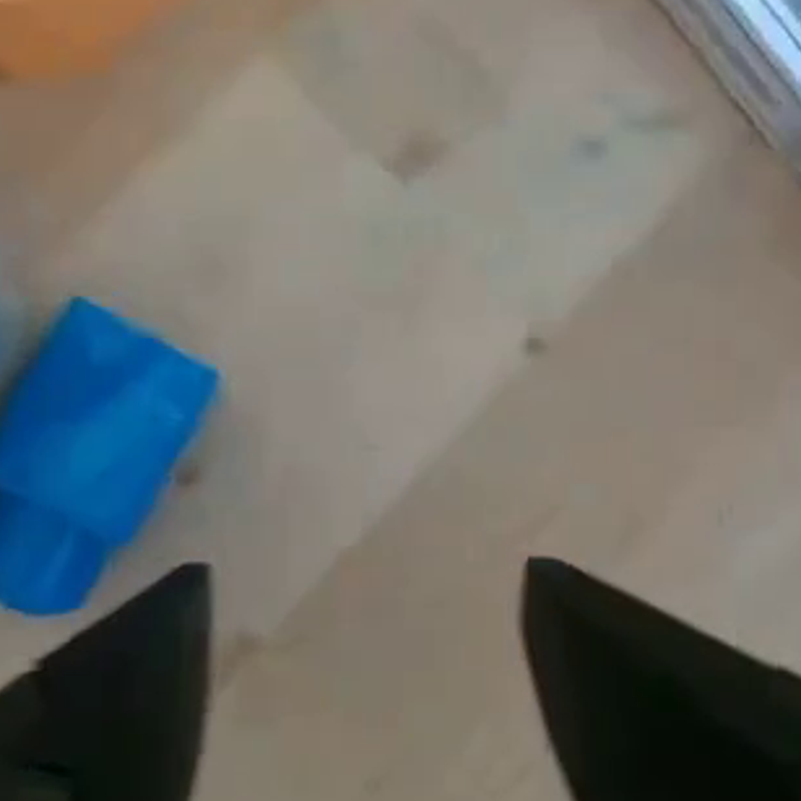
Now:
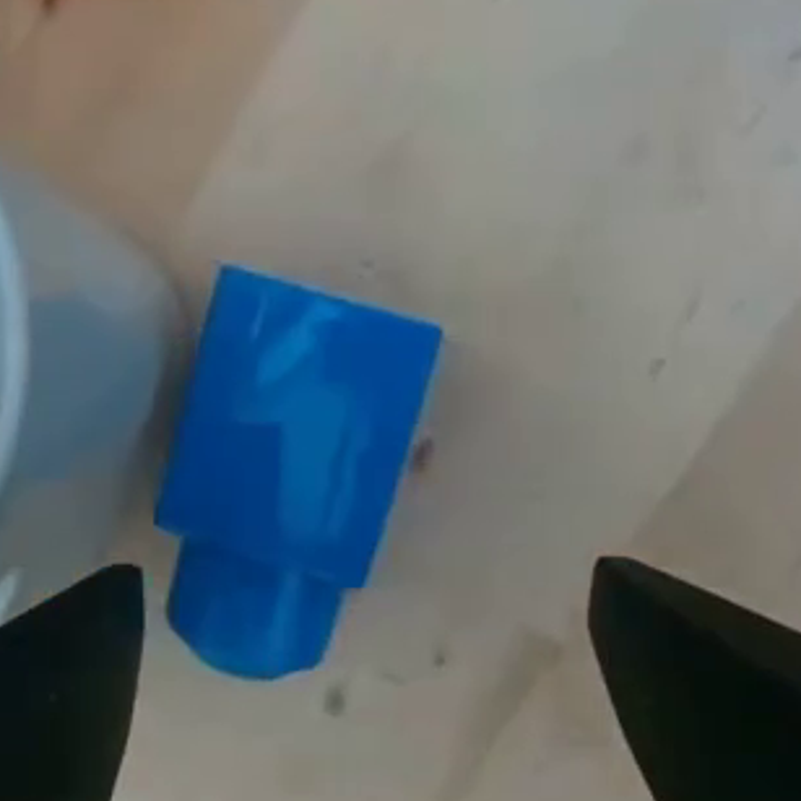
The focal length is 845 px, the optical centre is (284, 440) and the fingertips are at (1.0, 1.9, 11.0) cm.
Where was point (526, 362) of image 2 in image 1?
[276, 423]
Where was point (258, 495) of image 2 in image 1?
[65, 461]
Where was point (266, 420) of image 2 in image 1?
[85, 407]
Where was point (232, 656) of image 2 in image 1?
[12, 586]
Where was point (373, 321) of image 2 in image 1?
[174, 357]
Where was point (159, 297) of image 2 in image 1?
[19, 312]
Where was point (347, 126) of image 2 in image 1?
[189, 227]
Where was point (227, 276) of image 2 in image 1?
[77, 305]
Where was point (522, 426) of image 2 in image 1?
[265, 468]
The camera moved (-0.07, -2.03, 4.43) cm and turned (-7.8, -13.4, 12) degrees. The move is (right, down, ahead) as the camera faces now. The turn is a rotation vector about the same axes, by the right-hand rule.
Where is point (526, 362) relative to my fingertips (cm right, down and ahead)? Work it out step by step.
Same point in image 1: (276, 423)
Lens distortion: small
With the camera's turn undone = (276, 423) rotated by (7.8, 13.4, -12) degrees = (461, 286)
Shift in y = 286 - 362 = -76 px
Pixels from centre = 286 - 440 = -154 px
Depth = (focal length * move down - pixels from centre * move ahead) / shift = (845 * (-2.03) - (-154) * 4.43) / (-76) = (-1715.35 - (-682.22)) / (-76) = -1033.13 / (-76) = 13.6 cm
Right of the camera = (x - centre x) * depth / focal length = (526 - 284) * 13.6 / 845 = 3.9 cm
Down from the camera = (y - centre y) * depth / focal length = (362 - 440) * 13.6 / 845 = -1.3 cm
From the fingertips = (right, down, depth) - fingertips = (3.9, -1.3, 13.6) - (1.0, 1.9, 11.0) = (2.9, -3.2, 2.6) cm
If I closed now, would that point be between the fingertips? no
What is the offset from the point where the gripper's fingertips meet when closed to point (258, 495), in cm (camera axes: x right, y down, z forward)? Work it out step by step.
Same point in image 1: (65, 461)
Lens distortion: small
With the camera's turn undone = (65, 461) rotated by (7.8, 13.4, -12) degrees = (263, 371)
Shift in y = 371 - 495 = -124 px
Pixels from centre = 371 - 440 = -69 px
Depth = (focal length * move down - pixels from centre * move ahead) / shift = (845 * (-2.03) - (-69) * 4.43) / (-124) = (-1715.35 - (-305.67)) / (-124) = -1409.68 / (-124) = 11.4 cm
Right of the camera = (x - centre x) * depth / focal length = (258 - 284) * 11.4 / 845 = -0.4 cm
Down from the camera = (y - centre y) * depth / focal length = (495 - 440) * 11.4 / 845 = 0.7 cm
From the fingertips = (right, down, depth) - fingertips = (-0.4, 0.7, 11.4) - (1.0, 1.9, 11.0) = (-1.4, -1.2, 0.4) cm
If I closed now, would that point be between the fingertips? maybe
